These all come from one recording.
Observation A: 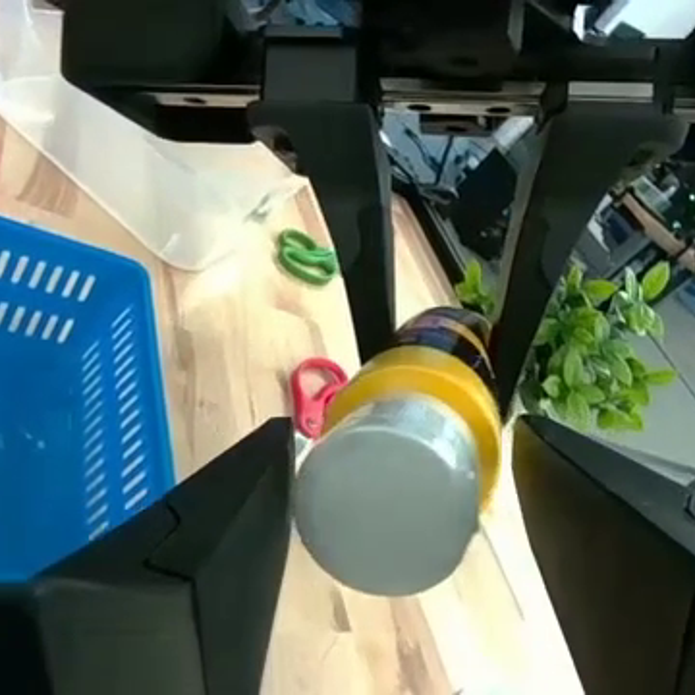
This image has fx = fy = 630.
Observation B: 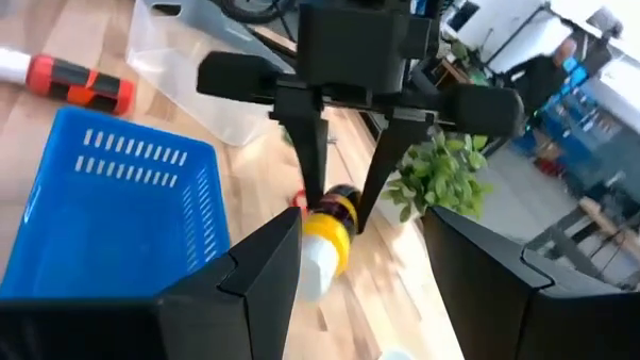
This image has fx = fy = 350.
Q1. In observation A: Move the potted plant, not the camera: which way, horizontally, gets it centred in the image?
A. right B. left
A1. B.

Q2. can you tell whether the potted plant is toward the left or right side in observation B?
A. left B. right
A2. B.

